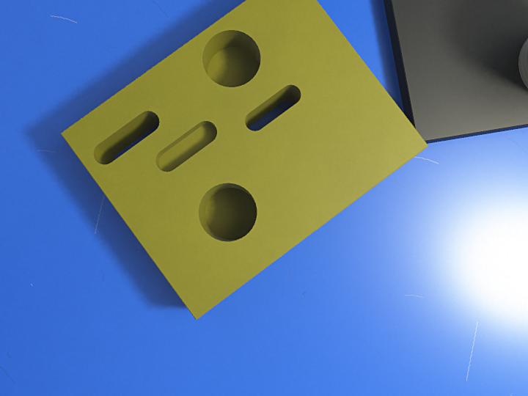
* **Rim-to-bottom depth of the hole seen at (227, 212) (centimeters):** 3 cm
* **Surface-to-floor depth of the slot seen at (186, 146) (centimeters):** 1 cm
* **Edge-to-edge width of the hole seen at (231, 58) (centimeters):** 3 cm
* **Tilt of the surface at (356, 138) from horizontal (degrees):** 0°
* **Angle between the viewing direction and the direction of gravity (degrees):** 3°
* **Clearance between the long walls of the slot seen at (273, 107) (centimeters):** 1 cm
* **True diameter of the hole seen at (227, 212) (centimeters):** 3 cm
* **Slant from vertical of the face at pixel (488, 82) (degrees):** 90°
